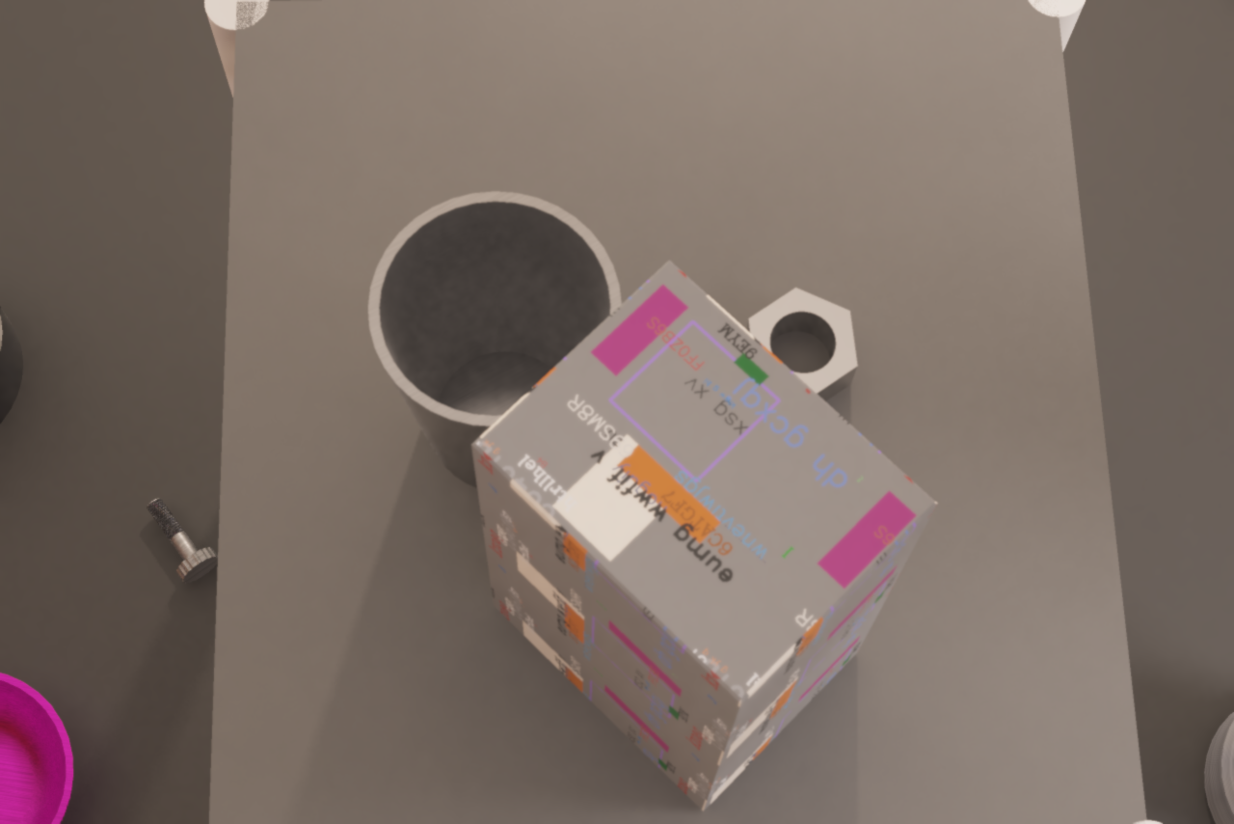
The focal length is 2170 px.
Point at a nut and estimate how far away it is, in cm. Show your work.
Position in the image: (818, 324)
Edges: (776, 300), (854, 372)
Apparent span = sqrt((854 - 776)**2 + (372 - 300)**2) = 106 px
Physical span ~ 3.3 cm
Distance = focal length * physical span / apparent span = 2170 * 3.3 / 106 = 67.6 cm
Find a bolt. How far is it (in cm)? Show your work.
Position in the image: (183, 544)
Edges: (152, 501), (204, 574)
Apparent span = sqrt((204 - 152)**2 + (574 - 501)**2) = 90 px
Physical span ~ 4.2 cm
Distance = focal length * physical span / apparent span = 2170 * 4.2 / 90 = 101.3 cm
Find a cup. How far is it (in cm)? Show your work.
Position in the image: (484, 311)
Edges: (405, 402), (558, 207)
Apparent span = sqrt((558 - 405)**2 + (402 - 207)**2) = 248 px
Physical span ~ 7.1 cm
Distance = focal length * physical span / apparent span = 2170 * 7.1 / 248 = 62.1 cm
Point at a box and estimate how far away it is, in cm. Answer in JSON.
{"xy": [689, 531], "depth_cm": 51.3}
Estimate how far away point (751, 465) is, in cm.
51.9
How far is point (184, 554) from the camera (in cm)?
97.5
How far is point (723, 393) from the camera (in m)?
0.53
